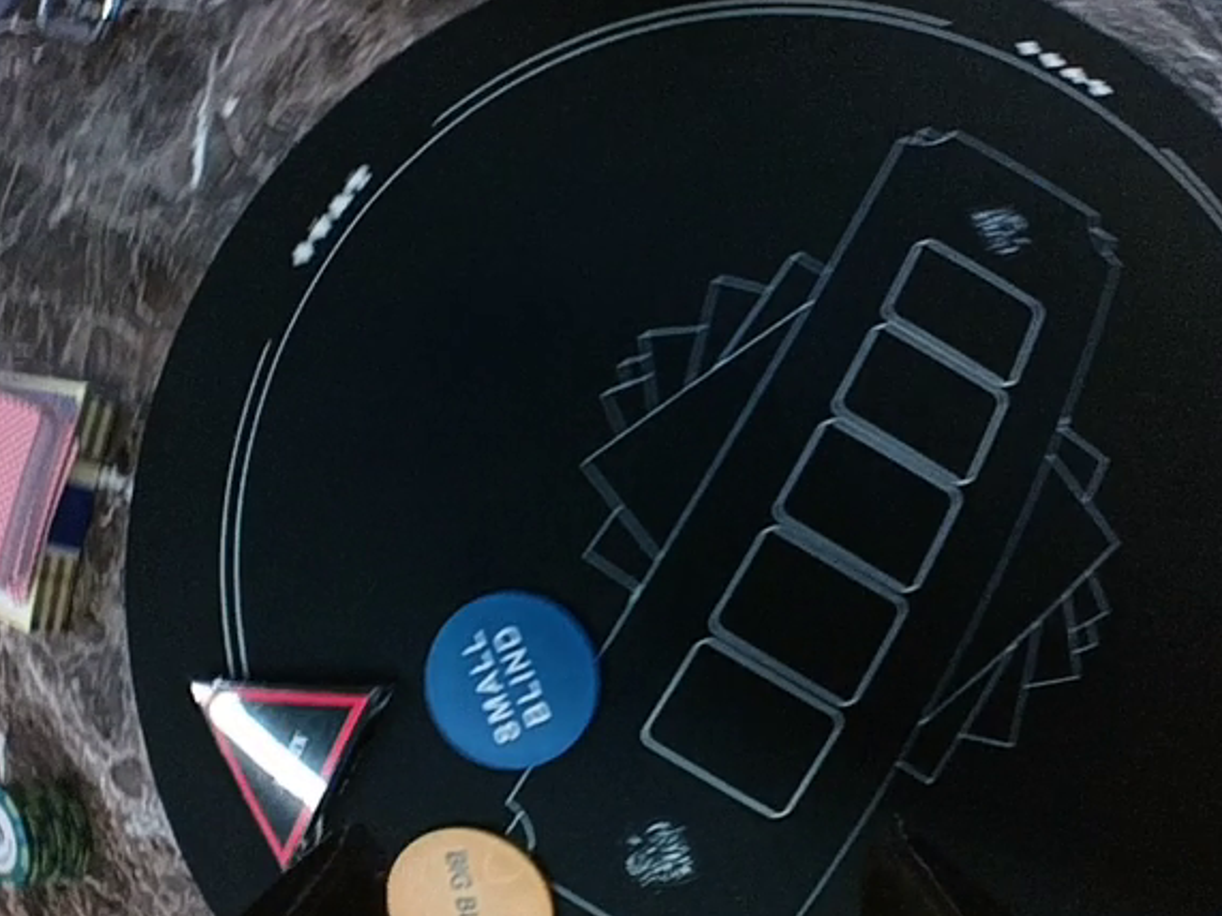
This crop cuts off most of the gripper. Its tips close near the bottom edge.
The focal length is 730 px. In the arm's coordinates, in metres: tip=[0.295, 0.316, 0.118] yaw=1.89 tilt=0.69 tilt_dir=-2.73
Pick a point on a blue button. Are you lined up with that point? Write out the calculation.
Blue button: pixel (514, 681)
Spot straight below the gripper: (653, 779)
Gap right in the picture ~ -0.037 m
Gap up in the picture ~ 0.027 m
Picture right, in the arm's axes = (cos(yaw), sin(yaw)) = (cos(1.89), sin(1.89)) = (-0.314, 0.949)
Picture up, in the arm's axes = (-sin(yaw), cos(yaw)) = (-0.949, -0.314)
Move = gap right * picture right + gap up * picture up = -0.037 * (-0.314, 0.949) + 0.027 * (-0.949, -0.314) = (-0.014, -0.044) m
Goal = tip + move = (0.295, 0.316) + (-0.014, -0.044) = (0.281, 0.272) m
Length of the move = sqrt((-0.014)**2 + (-0.044)**2) = 0.046 m
Lined up (within 0.02 m)? 0.046 >= 0.02, so no
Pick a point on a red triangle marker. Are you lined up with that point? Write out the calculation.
Red triangle marker: pixel (285, 737)
Spot straight below the gripper: (653, 779)
Gap right in the picture ~ -0.106 m
Gap up in the picture ~ 0.008 m
Picture right, in the arm's axes = (cos(yaw), sin(yaw)) = (cos(1.89), sin(1.89)) = (-0.314, 0.949)
Picture up, in the arm's axes = (-sin(yaw), cos(yaw)) = (-0.949, -0.314)
Move = gap right * picture right + gap up * picture up = -0.106 * (-0.314, 0.949) + 0.008 * (-0.949, -0.314) = (0.026, -0.103) m
Goal = tip + move = (0.295, 0.316) + (0.026, -0.103) = (0.321, 0.213) m
Length of the move = sqrt(0.026**2 + (-0.103)**2) = 0.106 m
Lined up (within 0.02 m)? 0.106 >= 0.02, so no
